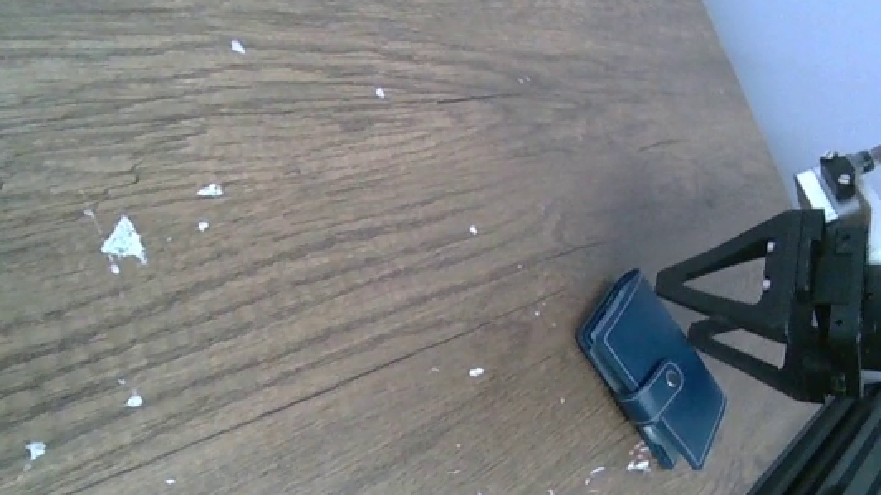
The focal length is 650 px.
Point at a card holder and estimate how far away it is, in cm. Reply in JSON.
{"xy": [631, 340], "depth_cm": 37.2}
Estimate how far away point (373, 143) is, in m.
0.322
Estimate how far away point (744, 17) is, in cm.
66.0
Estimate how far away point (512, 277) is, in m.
0.355
